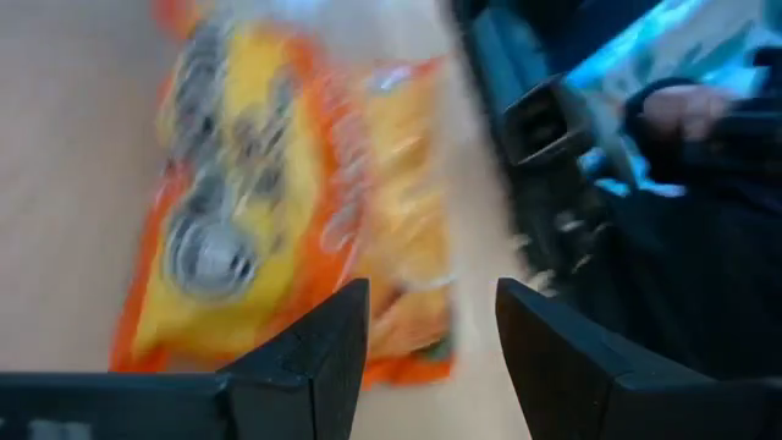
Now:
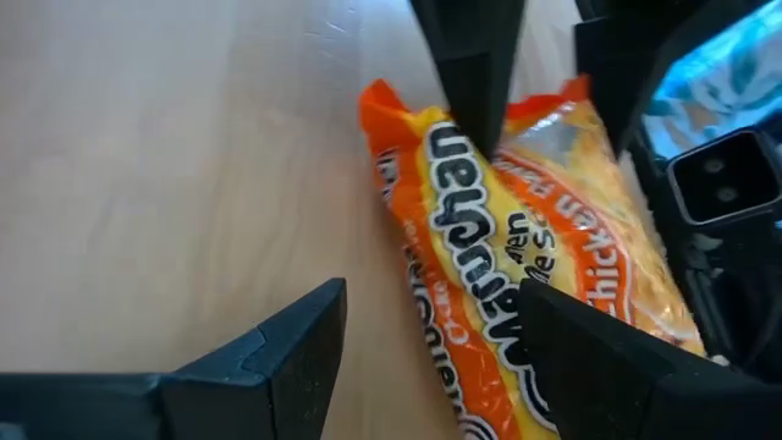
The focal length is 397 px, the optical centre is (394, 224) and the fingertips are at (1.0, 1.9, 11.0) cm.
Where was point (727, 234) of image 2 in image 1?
[546, 170]
